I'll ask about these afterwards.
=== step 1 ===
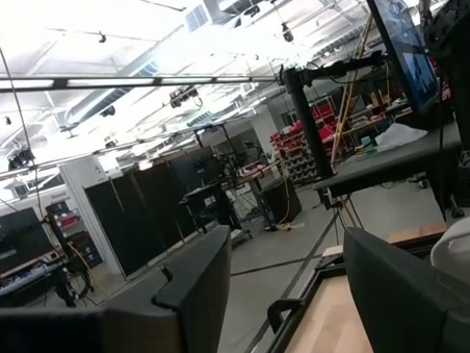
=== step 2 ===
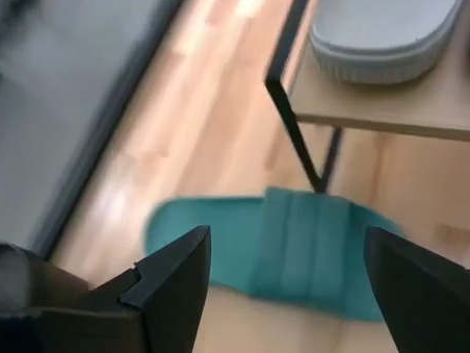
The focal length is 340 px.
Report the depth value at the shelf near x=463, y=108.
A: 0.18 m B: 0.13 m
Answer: A: 0.18 m
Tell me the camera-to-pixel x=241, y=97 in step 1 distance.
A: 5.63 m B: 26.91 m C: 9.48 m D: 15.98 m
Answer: A: 5.63 m
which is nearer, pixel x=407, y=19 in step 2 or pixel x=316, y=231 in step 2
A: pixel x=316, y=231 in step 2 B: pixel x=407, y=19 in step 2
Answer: B: pixel x=407, y=19 in step 2
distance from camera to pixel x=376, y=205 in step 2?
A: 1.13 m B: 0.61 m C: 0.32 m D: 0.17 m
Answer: C: 0.32 m
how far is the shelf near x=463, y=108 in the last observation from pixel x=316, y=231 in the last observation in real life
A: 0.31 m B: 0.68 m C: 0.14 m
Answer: C: 0.14 m
